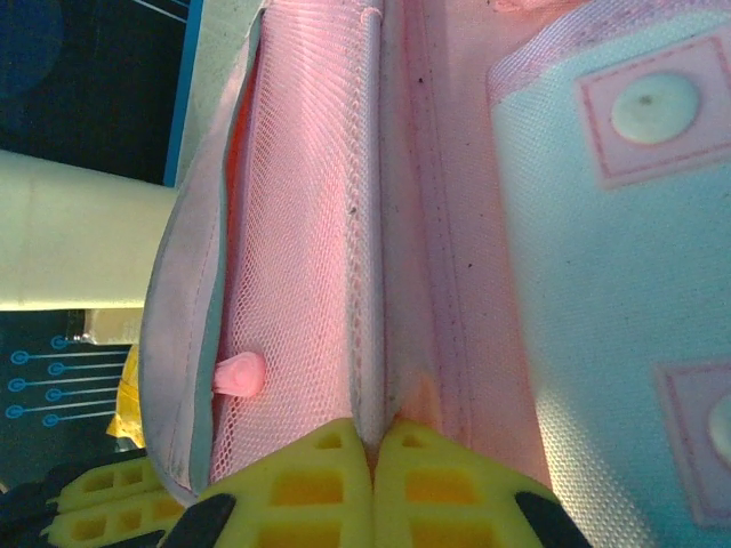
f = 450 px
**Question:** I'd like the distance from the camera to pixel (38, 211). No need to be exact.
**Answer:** about 35 cm

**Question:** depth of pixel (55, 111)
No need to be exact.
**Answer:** about 50 cm

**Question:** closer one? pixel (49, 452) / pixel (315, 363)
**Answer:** pixel (315, 363)

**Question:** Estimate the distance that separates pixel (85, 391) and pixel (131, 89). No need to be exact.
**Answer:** about 40 cm

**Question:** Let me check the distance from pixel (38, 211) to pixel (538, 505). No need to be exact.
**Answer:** about 42 cm

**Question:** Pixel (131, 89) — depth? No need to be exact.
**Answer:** about 54 cm

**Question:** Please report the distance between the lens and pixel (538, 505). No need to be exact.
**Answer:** about 6 cm

